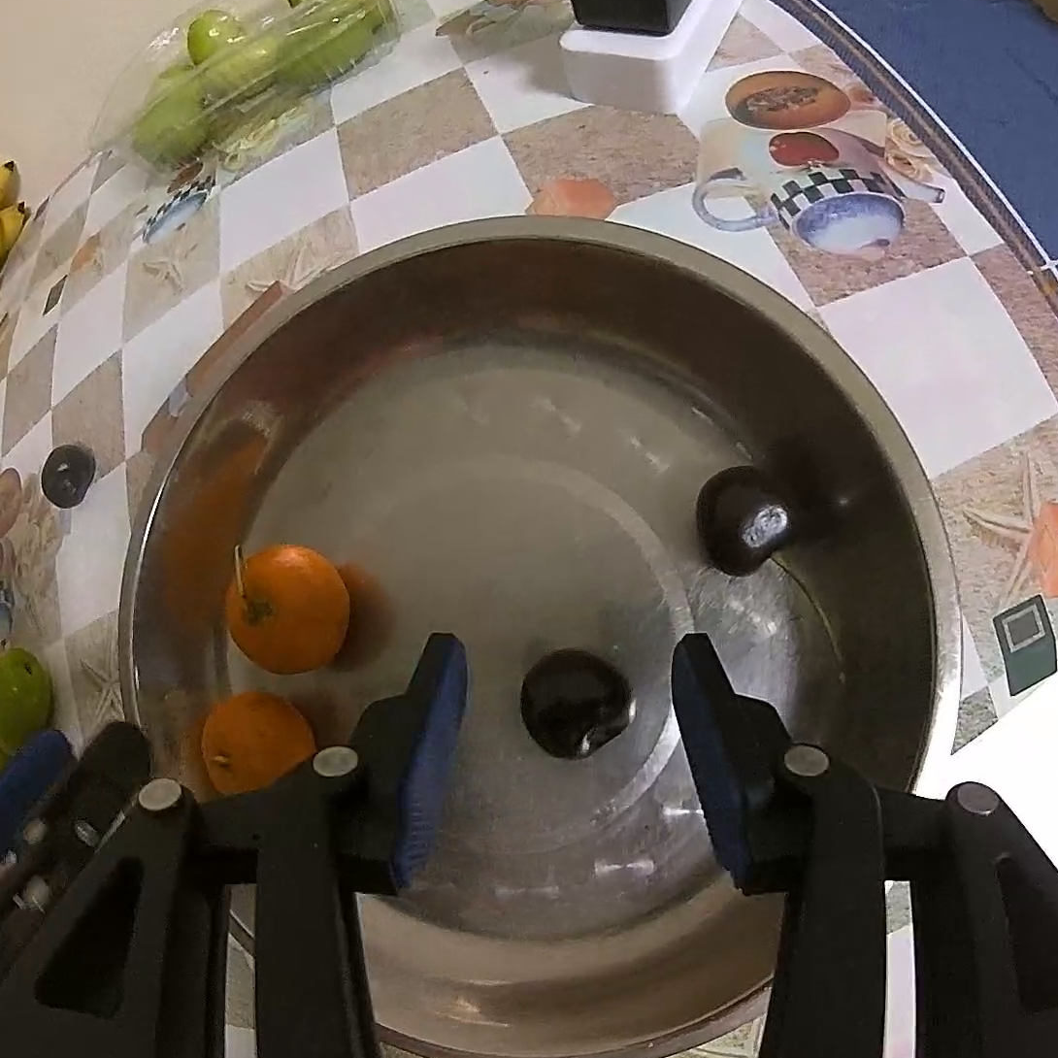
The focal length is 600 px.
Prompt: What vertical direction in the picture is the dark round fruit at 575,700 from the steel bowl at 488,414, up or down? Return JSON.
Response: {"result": "down"}

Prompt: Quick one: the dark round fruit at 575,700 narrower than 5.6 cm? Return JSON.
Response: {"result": true}

